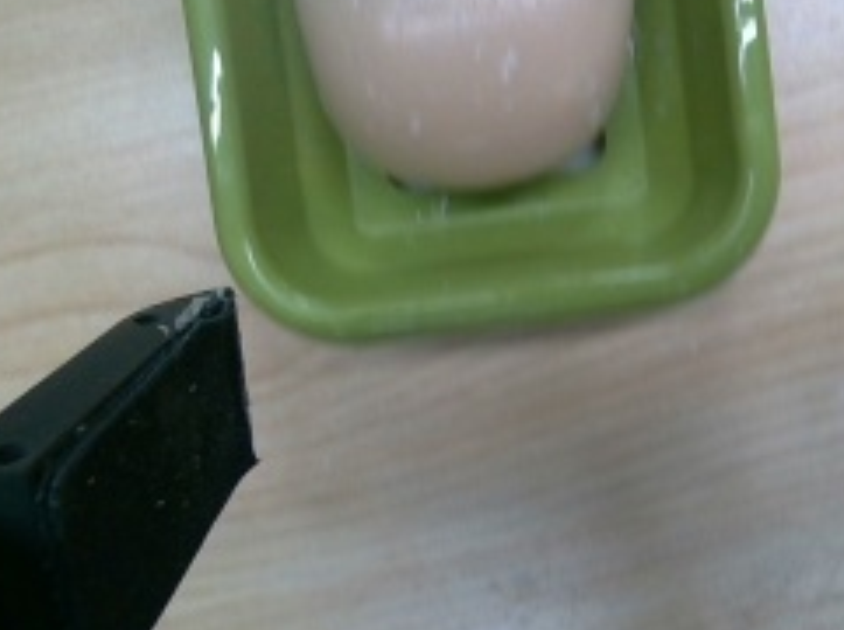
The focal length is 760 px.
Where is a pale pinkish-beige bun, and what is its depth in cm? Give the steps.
Location: (464, 47)
Edge pixels: (302, 38), (628, 38)
Apparent size = 628 - 302 = 326 px
Physical size ≈ 5.5 cm
Depth = focal length * physical size / apparent size = 760 * 5.5 / 326 = 12.8 cm
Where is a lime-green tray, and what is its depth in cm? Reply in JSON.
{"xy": [481, 264], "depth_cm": 14.2}
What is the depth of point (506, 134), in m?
0.126
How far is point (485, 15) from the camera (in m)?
0.119
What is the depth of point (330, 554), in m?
0.167
